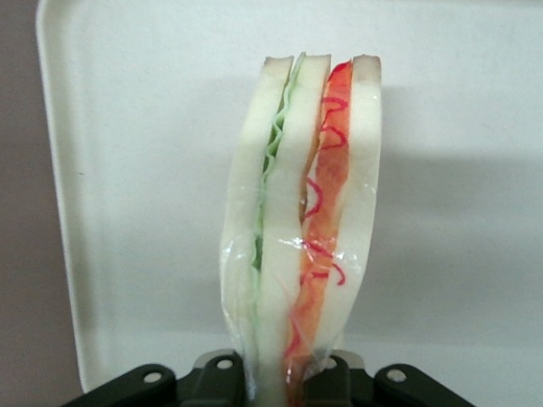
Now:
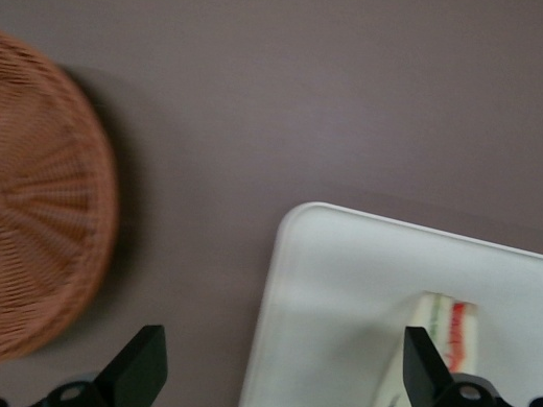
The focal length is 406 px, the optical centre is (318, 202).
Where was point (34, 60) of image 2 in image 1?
out of view
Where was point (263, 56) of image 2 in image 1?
out of view
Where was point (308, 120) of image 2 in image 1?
out of view
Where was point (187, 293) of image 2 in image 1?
out of view
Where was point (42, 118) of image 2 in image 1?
out of view
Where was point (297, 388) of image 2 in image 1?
[152, 298]
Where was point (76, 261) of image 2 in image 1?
out of view
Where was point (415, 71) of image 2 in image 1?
out of view
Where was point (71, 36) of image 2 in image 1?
out of view
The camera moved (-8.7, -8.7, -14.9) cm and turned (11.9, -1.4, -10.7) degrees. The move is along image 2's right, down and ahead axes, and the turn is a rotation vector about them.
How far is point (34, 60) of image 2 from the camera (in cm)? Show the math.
Match in image 1: out of view, so can't triangulate
Estimated depth ≈ 32.9 cm
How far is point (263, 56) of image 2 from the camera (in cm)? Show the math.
Match in image 1: out of view, so can't triangulate
Estimated depth ≈ 37.1 cm
